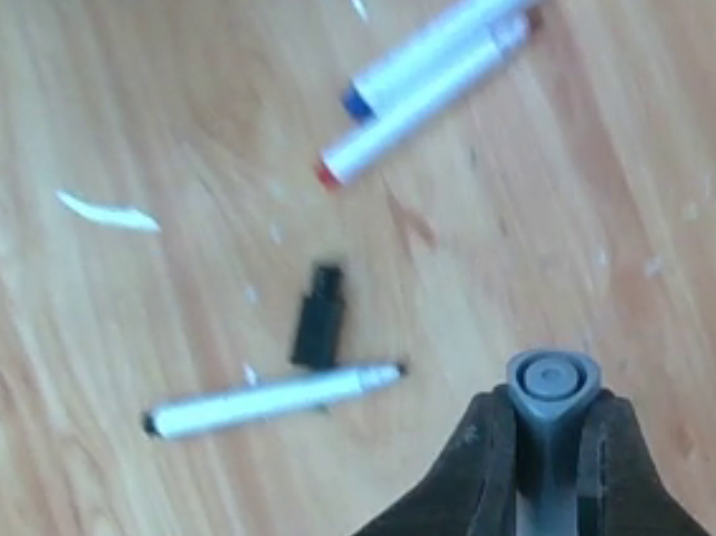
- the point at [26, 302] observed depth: 38.6 cm
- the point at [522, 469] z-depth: 11.1 cm
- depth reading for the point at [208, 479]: 36.7 cm
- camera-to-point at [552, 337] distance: 34.3 cm
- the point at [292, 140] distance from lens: 36.8 cm
